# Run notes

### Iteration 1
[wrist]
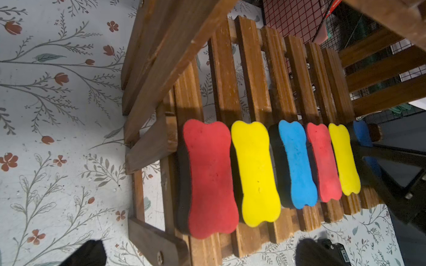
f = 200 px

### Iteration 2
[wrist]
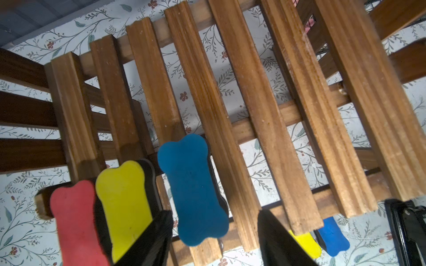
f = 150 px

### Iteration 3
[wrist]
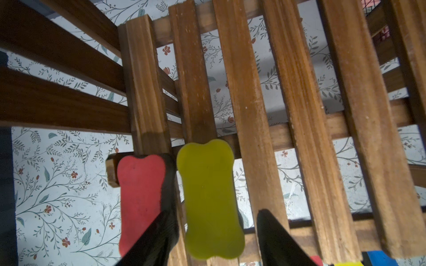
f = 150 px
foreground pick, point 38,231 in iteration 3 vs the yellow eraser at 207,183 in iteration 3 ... yellow eraser at 207,183 in iteration 3
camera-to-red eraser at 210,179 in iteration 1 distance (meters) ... 0.129
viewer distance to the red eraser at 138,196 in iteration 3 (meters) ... 0.104
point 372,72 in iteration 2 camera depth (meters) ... 0.111
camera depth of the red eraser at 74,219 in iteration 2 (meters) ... 0.111
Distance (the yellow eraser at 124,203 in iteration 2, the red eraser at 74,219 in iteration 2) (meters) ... 0.040
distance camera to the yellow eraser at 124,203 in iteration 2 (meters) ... 0.110
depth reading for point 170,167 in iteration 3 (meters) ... 0.106
